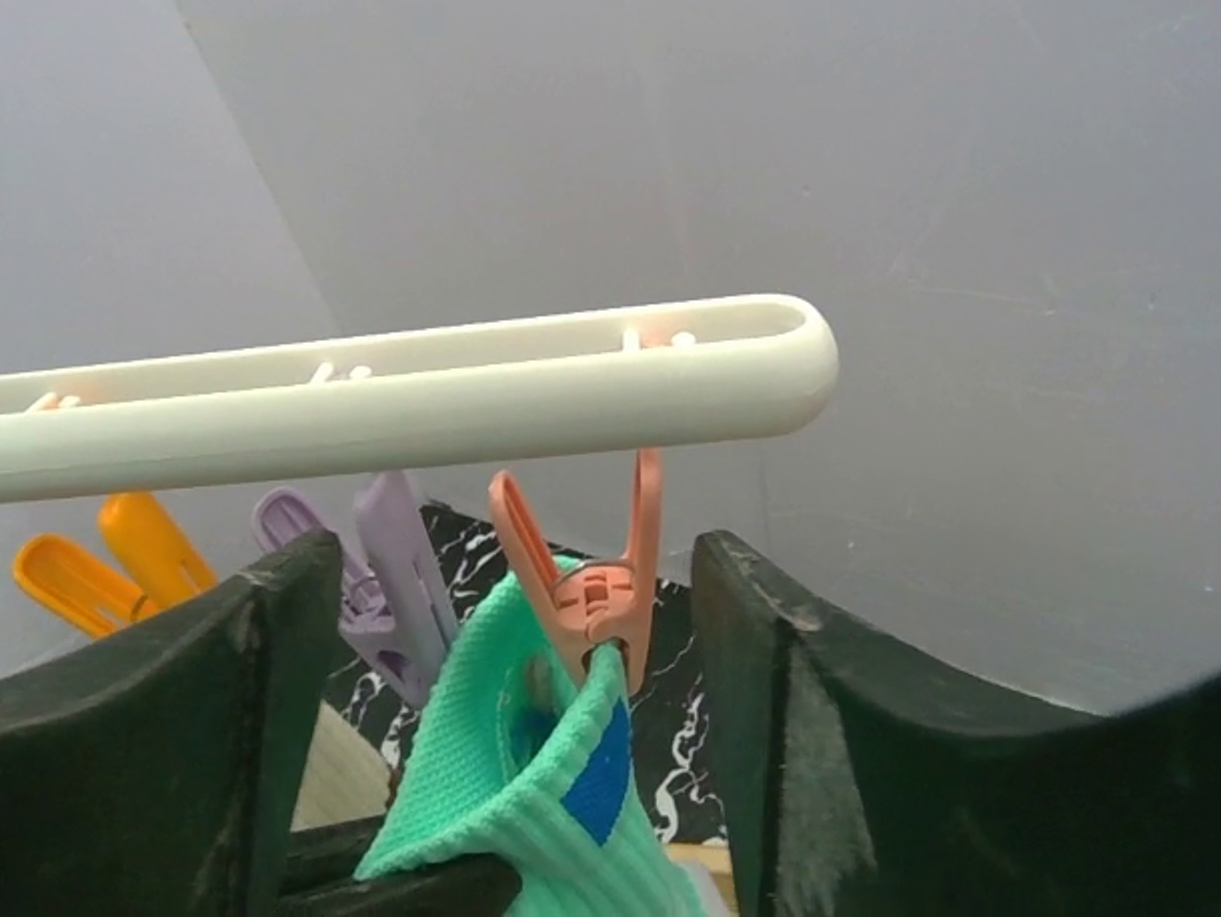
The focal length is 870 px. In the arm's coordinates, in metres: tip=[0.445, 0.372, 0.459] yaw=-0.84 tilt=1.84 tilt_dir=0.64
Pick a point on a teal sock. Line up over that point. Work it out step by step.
Teal sock: pixel (517, 791)
Where the gripper would land: (578, 697)
Gap right in the picture ≈ -0.012 m
Gap up in the picture ≈ -0.018 m
Picture right, in the arm's axes = (cos(yaw), sin(yaw)) = (cos(-0.84), sin(-0.84)) = (0.667, -0.745)
Picture up, in the arm's axes = (-sin(yaw), cos(yaw)) = (0.745, 0.667)
Move = gap right × picture right + gap up × picture up = -0.012 × (0.667, -0.745) + (-0.018) × (0.745, 0.667) = (-0.021, -0.003) m
Target = tip + move = (0.445, 0.372) + (-0.021, -0.003) = (0.424, 0.369) m
Length of the move = √((-0.021)² + (-0.003)²) = 0.021 m
Already lined up (within 0.02 m)? 0.021 ≥ 0.02, so no
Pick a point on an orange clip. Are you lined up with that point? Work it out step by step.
Orange clip: pixel (595, 601)
Where the gripper would land: (578, 697)
Gap right in the picture ≈ 0.008 m
Gap up in the picture ≈ 0.016 m
Picture right, in the arm's axes = (cos(yaw), sin(yaw)) = (cos(-0.84), sin(-0.84)) = (0.667, -0.745)
Picture up, in the arm's axes = (-sin(yaw), cos(yaw)) = (0.745, 0.667)
Move = gap right × picture right + gap up × picture up = 0.008 × (0.667, -0.745) + 0.016 × (0.745, 0.667) = (0.017, 0.005) m
Target = tip + move = (0.445, 0.372) + (0.017, 0.005) = (0.462, 0.377) m
Length of the move = √(0.017² + 0.005²) = 0.018 m
Lined up (within 0.02 m)? 0.018 < 0.02, so yes
